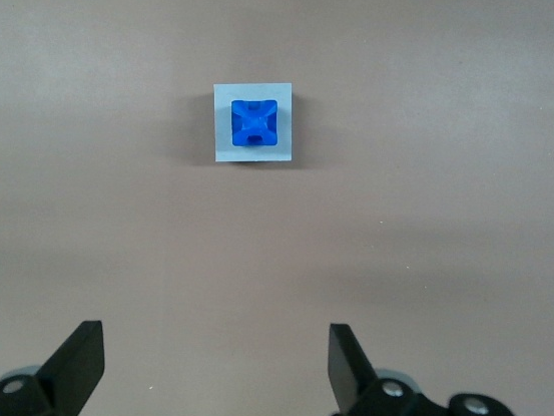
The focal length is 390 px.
1. Estimate the blue block's real width, not how big it looks in the image.
Approx. 5.1 cm.
2. How far from the bare brown table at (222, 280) is the blue block at (252, 122)?
Approx. 25.2 cm.
